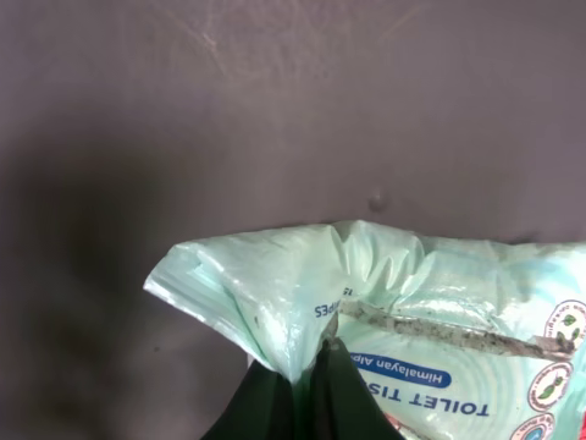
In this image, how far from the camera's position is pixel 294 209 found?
106mm

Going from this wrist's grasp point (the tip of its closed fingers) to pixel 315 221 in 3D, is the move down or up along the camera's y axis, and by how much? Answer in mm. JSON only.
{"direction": "up", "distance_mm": 33}

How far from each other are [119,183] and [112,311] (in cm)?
3.2

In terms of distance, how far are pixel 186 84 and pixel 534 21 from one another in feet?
0.329

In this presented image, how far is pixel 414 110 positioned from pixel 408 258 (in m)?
0.041

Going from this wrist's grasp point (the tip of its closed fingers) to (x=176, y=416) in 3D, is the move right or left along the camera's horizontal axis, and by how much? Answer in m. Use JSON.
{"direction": "left", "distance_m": 0.034}

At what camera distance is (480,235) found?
0.406ft

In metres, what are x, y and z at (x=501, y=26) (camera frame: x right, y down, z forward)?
(0.059, -0.055, 0.110)

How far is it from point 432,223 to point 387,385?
0.048 m

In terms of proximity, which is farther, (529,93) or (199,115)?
(529,93)

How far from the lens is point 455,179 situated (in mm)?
117

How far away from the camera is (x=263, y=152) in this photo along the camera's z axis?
0.330 ft

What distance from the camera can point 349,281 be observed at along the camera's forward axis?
0.103 m

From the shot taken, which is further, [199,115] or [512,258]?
[512,258]

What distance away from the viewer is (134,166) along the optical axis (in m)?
0.093

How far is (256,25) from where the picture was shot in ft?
0.306

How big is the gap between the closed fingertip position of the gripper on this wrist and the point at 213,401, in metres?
0.034

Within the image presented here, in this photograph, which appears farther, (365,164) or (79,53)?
(365,164)

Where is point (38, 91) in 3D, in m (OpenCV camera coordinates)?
(-0.054, -0.027, 0.085)

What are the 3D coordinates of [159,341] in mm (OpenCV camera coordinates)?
(-35, 32, 104)

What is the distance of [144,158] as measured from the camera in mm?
93

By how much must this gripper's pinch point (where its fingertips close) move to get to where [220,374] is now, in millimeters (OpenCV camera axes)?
(-22, 9, 16)

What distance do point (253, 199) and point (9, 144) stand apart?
55 millimetres

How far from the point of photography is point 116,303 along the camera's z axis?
0.099 metres

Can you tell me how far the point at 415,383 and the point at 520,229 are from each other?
0.210 ft
